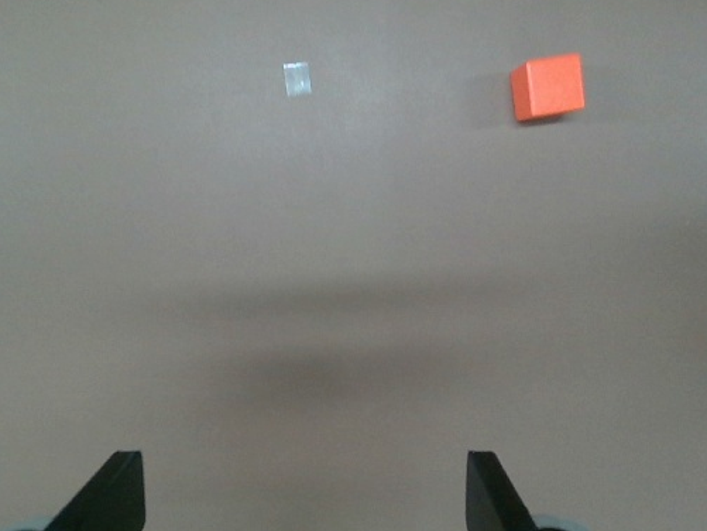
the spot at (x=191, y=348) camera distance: 56.9 cm.
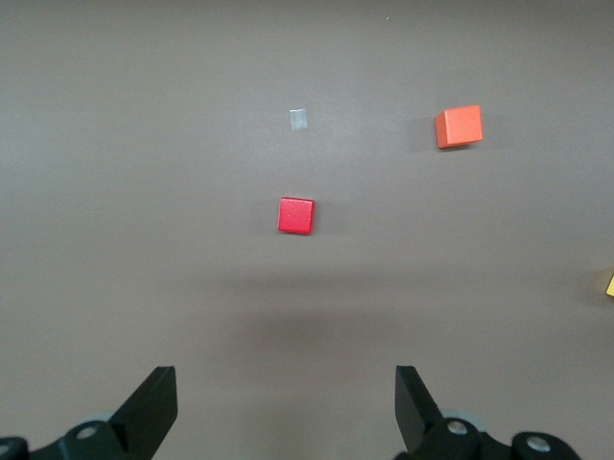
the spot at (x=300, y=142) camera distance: 57.9 cm.
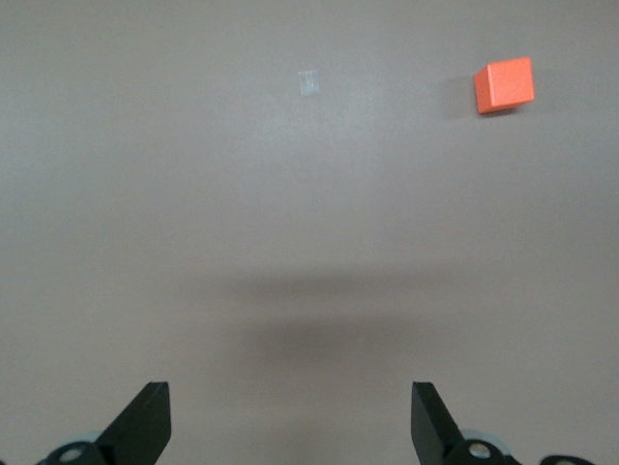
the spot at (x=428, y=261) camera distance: 54.0 cm.
